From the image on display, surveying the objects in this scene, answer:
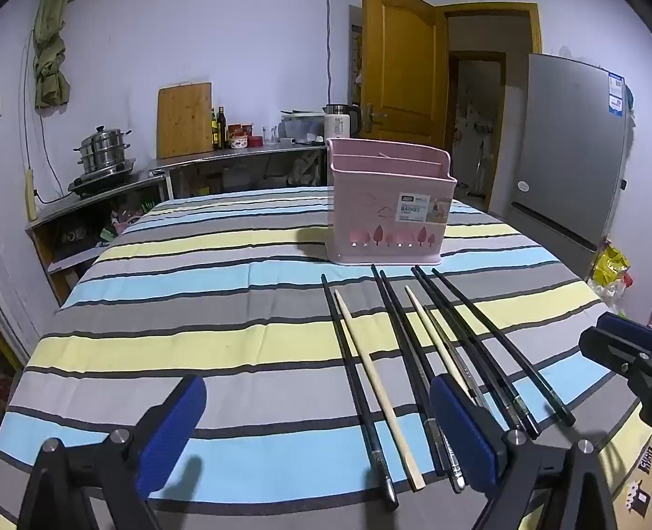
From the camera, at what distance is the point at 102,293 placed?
0.852 ft

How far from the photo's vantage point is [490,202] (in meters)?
2.82

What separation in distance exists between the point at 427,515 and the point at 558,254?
4.198ft

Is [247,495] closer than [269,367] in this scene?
Yes

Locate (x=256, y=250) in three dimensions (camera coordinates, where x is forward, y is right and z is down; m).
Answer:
(0.350, -0.086, -0.018)

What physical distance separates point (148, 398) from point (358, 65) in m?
2.01

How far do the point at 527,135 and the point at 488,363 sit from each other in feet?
4.08

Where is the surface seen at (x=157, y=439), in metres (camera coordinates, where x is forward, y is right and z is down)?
(0.059, -0.049, 0.049)

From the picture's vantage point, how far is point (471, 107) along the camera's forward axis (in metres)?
3.17

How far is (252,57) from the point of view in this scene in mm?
1362

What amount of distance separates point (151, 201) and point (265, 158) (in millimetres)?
774

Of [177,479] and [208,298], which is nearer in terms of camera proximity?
[177,479]

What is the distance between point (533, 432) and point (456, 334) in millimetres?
115

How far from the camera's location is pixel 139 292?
0.27m

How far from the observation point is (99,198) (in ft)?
2.95

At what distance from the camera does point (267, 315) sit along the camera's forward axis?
24.6 cm

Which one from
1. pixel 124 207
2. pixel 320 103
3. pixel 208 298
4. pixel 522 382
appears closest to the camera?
pixel 522 382

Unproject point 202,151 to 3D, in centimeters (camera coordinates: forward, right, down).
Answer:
(140.8, -68.2, -65.9)

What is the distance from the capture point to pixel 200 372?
0.607 feet

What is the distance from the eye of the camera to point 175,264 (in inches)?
12.41

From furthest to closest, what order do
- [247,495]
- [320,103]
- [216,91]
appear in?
[320,103] → [216,91] → [247,495]

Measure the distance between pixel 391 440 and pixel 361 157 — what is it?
0.946 feet

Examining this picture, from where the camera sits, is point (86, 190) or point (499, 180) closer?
point (86, 190)
